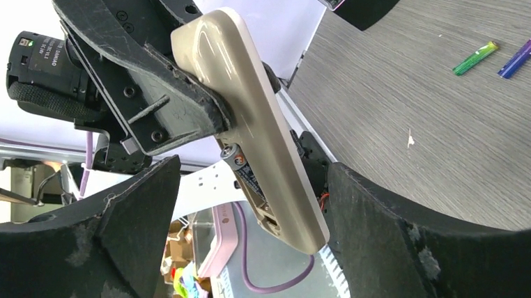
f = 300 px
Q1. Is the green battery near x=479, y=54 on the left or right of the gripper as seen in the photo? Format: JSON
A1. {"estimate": "right"}

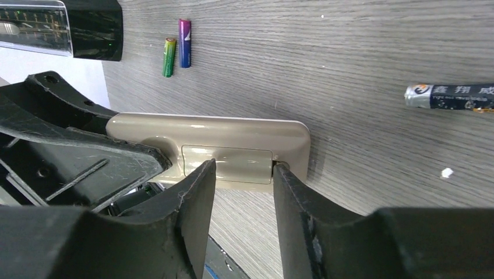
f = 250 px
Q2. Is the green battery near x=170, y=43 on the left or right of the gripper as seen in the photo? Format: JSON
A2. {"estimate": "left"}

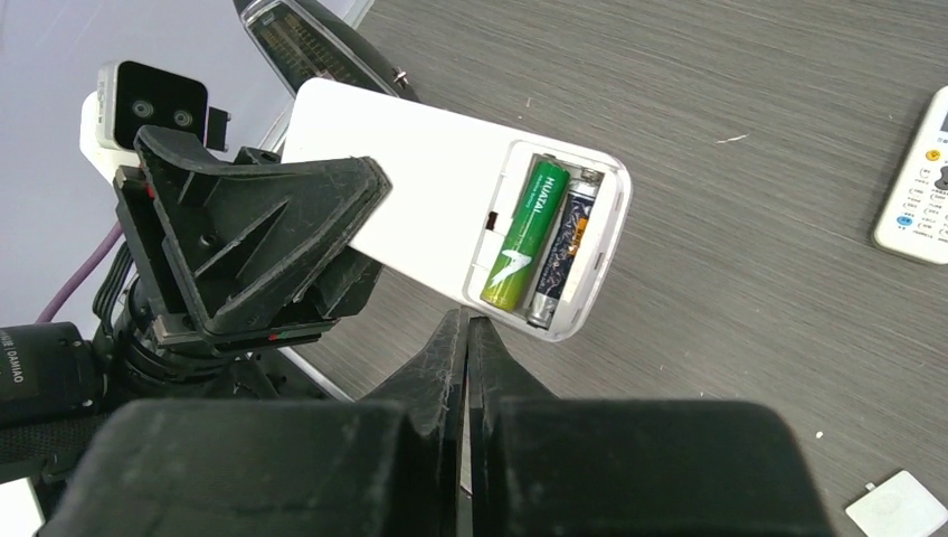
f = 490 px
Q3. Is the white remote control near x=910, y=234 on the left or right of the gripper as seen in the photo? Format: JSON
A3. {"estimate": "right"}

